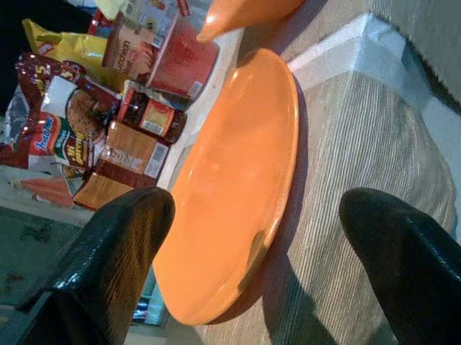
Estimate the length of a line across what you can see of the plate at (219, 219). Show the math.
True size ~ 18.7 cm
Endpoints: (177, 320), (286, 65)
Apparent size = sqrt((286 - 177)**2 + (320 - 65)**2) = 277 px
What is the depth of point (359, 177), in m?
0.152
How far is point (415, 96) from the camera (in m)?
0.207
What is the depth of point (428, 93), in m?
0.211
